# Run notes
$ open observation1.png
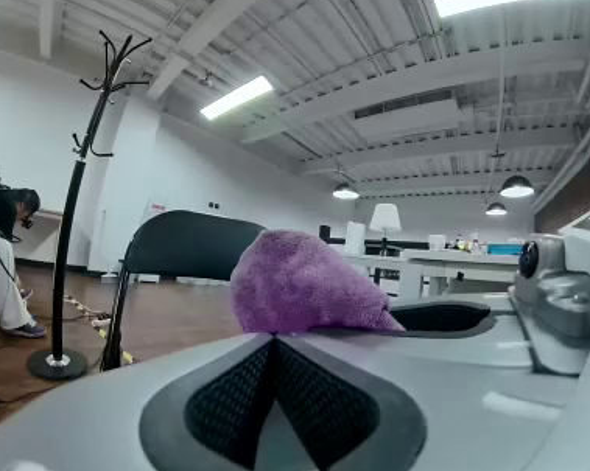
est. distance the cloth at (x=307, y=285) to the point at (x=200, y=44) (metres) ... 2.81
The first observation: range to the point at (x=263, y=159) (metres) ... 4.54
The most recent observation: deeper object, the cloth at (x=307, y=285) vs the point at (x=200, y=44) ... point at (x=200, y=44)
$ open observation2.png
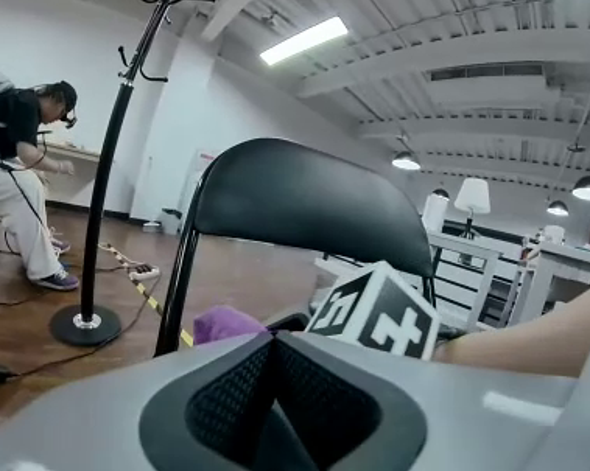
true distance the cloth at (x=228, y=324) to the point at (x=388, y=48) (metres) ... 3.56
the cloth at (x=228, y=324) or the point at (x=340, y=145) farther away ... point at (x=340, y=145)
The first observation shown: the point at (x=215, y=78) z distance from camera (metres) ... 2.41
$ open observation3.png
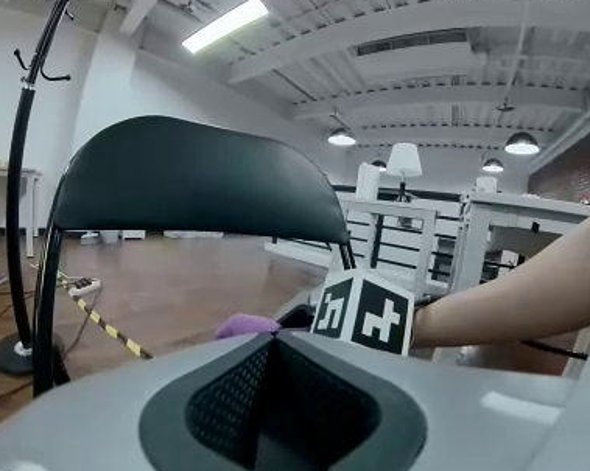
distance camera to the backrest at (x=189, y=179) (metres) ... 0.30
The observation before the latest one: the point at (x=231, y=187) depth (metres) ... 0.31
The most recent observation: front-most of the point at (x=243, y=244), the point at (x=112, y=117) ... point at (x=112, y=117)
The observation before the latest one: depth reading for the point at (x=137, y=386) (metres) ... 0.06
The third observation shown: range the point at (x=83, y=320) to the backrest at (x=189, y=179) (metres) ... 1.14
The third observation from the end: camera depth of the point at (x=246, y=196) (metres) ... 4.27
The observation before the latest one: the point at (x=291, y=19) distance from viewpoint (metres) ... 2.22
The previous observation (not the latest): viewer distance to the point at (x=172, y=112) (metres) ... 2.43
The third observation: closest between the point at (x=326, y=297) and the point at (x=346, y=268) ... point at (x=326, y=297)
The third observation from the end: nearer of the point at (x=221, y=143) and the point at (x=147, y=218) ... point at (x=147, y=218)
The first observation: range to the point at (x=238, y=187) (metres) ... 4.14
